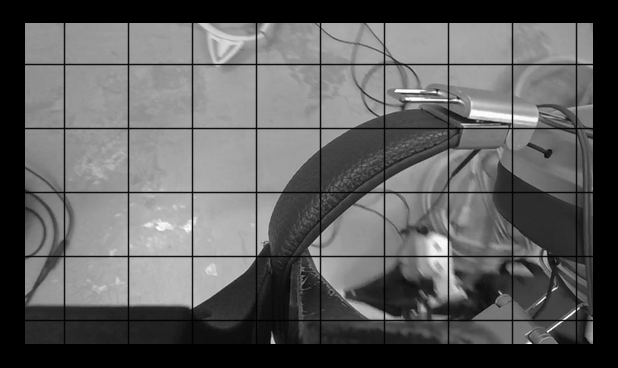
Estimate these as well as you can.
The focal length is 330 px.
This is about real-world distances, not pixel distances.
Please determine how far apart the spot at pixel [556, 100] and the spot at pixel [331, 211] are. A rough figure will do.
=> Roughly 0.66 m
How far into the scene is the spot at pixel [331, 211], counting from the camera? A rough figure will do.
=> Roughly 0.11 m
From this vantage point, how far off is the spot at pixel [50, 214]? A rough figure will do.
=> Roughly 0.43 m
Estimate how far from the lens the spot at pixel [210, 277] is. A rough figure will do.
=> Roughly 0.46 m
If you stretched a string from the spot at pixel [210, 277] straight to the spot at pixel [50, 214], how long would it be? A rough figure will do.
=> Roughly 0.23 m
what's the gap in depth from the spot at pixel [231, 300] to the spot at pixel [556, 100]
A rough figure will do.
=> Roughly 0.50 m
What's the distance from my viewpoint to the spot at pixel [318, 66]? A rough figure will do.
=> Roughly 0.53 m
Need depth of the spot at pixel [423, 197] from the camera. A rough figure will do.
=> Roughly 0.53 m
